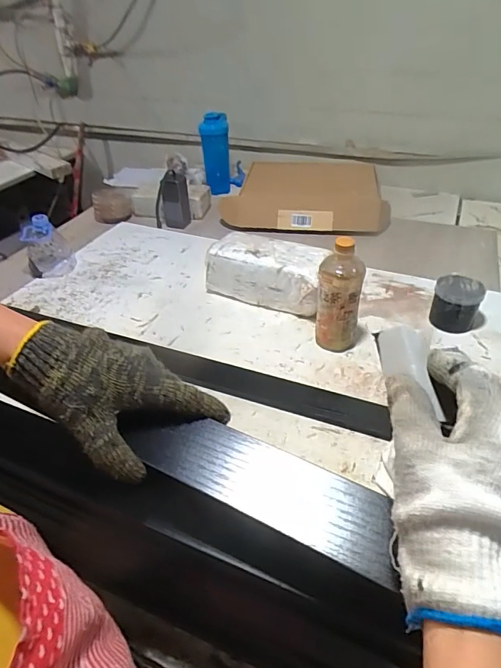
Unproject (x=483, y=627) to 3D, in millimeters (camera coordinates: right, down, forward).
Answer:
(108, 136, 208)

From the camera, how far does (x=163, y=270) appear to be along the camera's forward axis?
3.543 ft

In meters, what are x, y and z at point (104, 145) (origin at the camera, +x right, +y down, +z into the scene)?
(-0.657, -0.846, 2.019)

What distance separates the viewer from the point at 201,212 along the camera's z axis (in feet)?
4.27

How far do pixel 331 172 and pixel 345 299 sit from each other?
768 millimetres

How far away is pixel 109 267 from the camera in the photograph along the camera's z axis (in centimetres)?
107.9

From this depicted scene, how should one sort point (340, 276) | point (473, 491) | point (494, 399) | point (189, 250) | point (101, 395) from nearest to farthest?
1. point (473, 491)
2. point (494, 399)
3. point (101, 395)
4. point (340, 276)
5. point (189, 250)

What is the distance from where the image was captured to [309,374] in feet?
2.47

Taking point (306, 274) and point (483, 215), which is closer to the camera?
point (306, 274)

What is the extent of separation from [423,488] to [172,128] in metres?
1.86

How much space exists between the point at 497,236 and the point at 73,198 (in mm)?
1779

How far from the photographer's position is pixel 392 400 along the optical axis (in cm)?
29.0

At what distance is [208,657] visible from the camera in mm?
429

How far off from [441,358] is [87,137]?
2.13 m

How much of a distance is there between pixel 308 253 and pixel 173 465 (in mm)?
616

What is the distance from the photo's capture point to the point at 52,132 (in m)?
2.04

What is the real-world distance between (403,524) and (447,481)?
0.03m

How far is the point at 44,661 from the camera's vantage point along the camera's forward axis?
0.21m

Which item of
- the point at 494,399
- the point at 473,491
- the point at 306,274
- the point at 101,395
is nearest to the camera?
the point at 473,491

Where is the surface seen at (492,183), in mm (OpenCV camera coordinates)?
(696, -434, 1294)

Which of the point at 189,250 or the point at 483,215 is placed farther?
the point at 483,215

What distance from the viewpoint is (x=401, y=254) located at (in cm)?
127.1

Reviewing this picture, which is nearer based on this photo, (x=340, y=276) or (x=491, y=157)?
(x=340, y=276)
